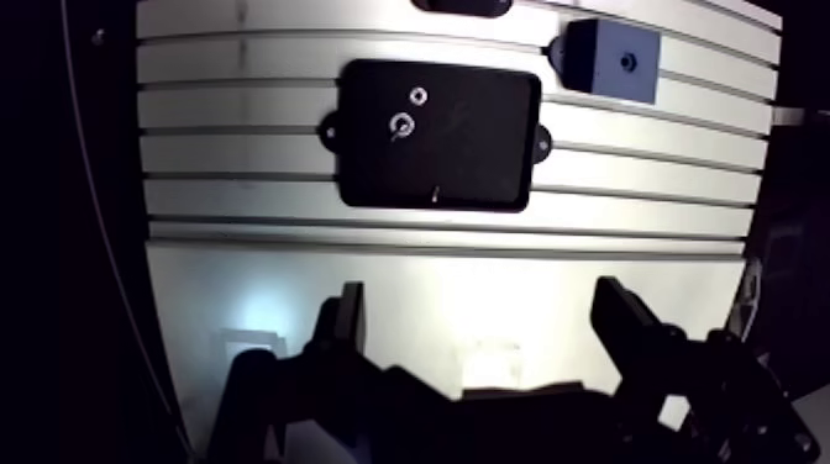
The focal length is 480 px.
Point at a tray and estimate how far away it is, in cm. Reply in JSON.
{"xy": [481, 173], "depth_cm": 49.1}
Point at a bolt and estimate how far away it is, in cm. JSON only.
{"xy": [402, 125], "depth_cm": 46.7}
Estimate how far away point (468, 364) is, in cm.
57.3
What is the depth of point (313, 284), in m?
0.52
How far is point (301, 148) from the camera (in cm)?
47.8
